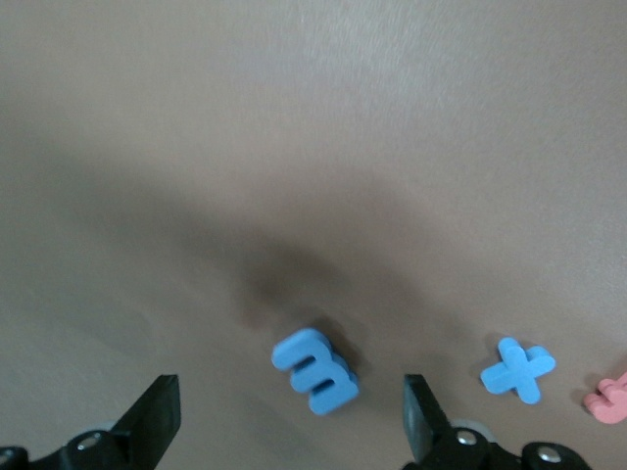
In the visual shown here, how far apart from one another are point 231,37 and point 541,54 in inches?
4.32

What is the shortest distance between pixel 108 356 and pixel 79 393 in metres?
0.026

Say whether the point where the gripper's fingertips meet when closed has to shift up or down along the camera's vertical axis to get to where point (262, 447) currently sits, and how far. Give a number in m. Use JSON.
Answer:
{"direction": "down", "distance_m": 0.039}

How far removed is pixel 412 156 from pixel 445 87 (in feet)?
0.087

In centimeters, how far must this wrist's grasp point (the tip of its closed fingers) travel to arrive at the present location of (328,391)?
1.6

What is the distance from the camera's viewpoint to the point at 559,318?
0.523ft

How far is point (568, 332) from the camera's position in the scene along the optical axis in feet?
0.528

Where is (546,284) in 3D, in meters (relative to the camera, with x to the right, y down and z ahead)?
(0.095, 0.019, 0.155)

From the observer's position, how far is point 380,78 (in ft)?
0.449

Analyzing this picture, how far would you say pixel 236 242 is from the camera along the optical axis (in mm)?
155

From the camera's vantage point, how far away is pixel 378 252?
0.155 m

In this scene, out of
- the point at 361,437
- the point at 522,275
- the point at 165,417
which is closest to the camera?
the point at 165,417

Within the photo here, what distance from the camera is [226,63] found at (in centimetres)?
13.7

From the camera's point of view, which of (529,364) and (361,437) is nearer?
(529,364)

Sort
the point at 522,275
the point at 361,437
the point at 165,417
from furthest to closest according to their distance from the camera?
the point at 361,437, the point at 522,275, the point at 165,417

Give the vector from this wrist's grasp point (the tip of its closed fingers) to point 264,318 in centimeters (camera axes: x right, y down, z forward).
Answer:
(-1.2, -2.8, 0.0)

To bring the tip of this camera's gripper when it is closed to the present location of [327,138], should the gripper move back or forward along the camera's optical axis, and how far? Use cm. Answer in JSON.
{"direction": "back", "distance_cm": 2.1}

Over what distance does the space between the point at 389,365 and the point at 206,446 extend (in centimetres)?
9.9

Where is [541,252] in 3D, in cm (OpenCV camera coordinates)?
(9.1, 0.5, 15.2)

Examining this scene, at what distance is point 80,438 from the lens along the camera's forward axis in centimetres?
10.3

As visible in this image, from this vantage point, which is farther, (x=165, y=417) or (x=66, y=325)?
(x=66, y=325)

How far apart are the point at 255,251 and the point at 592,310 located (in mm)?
143

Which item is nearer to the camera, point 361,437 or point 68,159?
point 68,159

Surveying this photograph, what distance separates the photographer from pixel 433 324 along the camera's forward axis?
162 mm

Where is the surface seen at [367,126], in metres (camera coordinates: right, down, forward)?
(0.019, -0.042, 0.141)

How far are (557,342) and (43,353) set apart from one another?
0.231 m

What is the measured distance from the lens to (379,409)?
17.5cm
